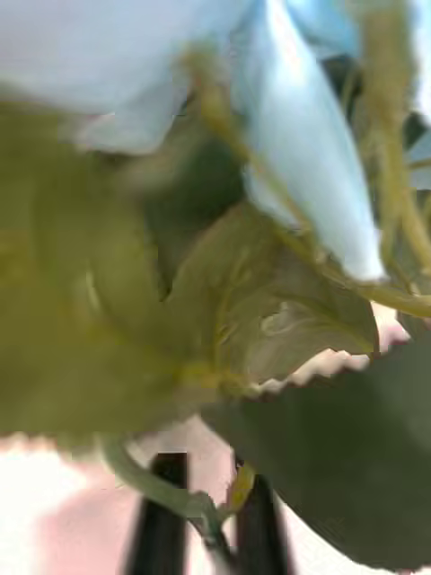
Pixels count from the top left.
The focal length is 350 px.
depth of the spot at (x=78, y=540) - 10.2 centimetres
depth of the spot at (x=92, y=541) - 10.4 centimetres
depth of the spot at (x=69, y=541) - 10.1 centimetres
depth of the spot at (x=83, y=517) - 10.2 centimetres
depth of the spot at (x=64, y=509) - 10.0 centimetres
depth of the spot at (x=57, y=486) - 9.8 centimetres
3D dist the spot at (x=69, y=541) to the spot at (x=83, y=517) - 0.7 centimetres
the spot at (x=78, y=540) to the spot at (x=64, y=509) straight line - 1.1 centimetres
